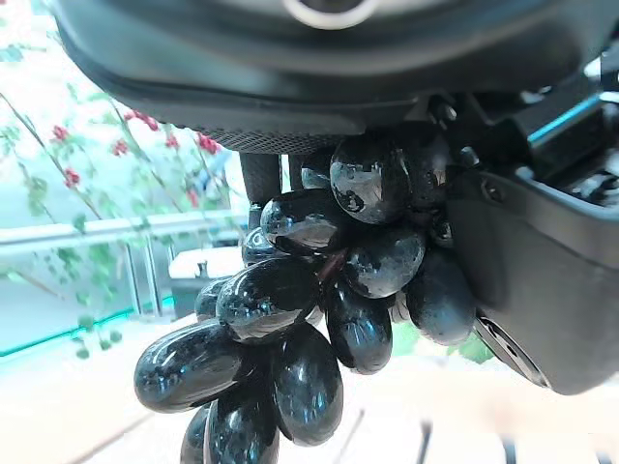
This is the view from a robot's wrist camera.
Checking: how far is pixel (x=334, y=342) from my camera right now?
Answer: The distance between the lens and pixel (x=334, y=342) is 85 mm.
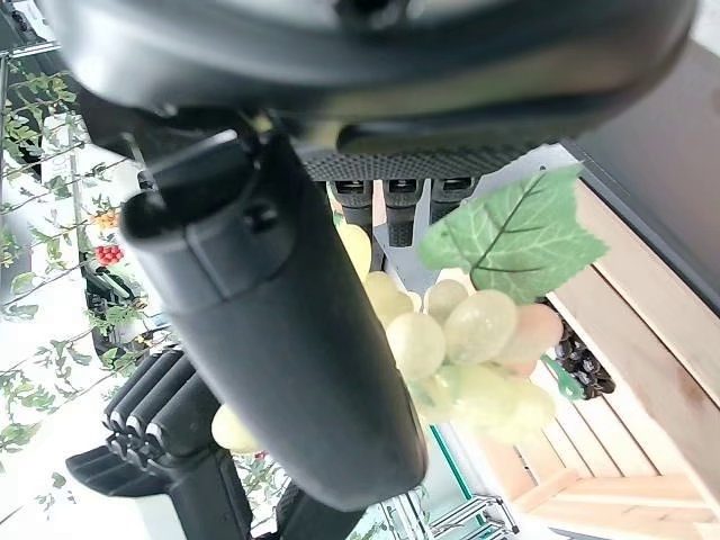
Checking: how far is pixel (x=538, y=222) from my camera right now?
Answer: The distance between the lens and pixel (x=538, y=222) is 162 mm.
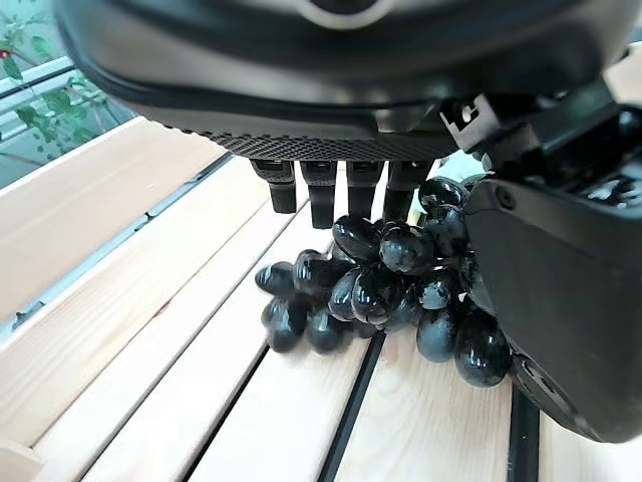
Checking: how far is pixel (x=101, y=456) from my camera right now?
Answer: The distance between the lens and pixel (x=101, y=456) is 175 mm.
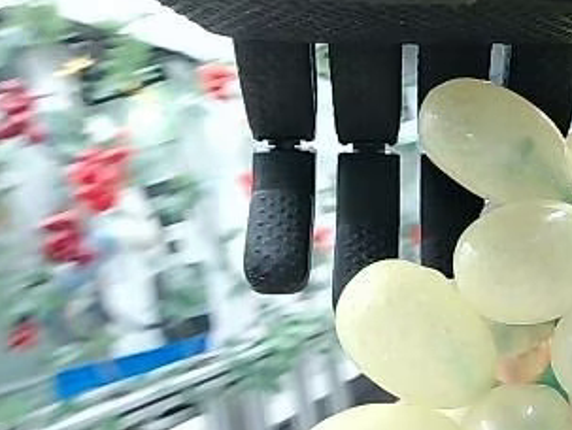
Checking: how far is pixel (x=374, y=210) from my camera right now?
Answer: The distance between the lens and pixel (x=374, y=210) is 144 mm.
